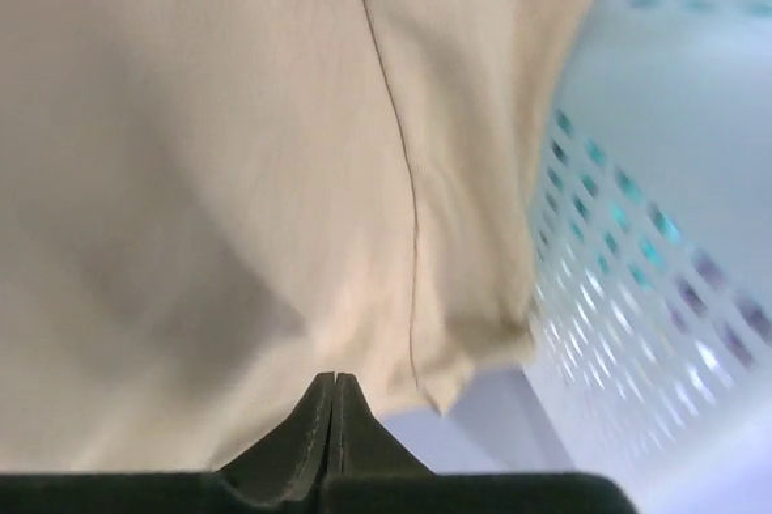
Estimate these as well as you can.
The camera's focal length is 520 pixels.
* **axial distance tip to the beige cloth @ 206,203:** 17 millimetres
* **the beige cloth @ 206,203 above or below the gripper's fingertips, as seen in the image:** Above
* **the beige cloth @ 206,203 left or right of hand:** Left
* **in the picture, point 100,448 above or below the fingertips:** Below
